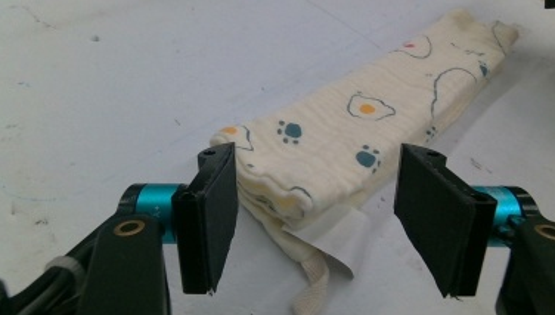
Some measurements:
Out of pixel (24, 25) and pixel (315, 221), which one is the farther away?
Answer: pixel (24, 25)
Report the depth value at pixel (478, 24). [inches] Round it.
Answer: 12
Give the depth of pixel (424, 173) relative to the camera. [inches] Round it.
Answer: 3
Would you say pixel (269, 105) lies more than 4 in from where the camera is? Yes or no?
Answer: Yes.
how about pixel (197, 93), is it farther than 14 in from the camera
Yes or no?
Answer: No.
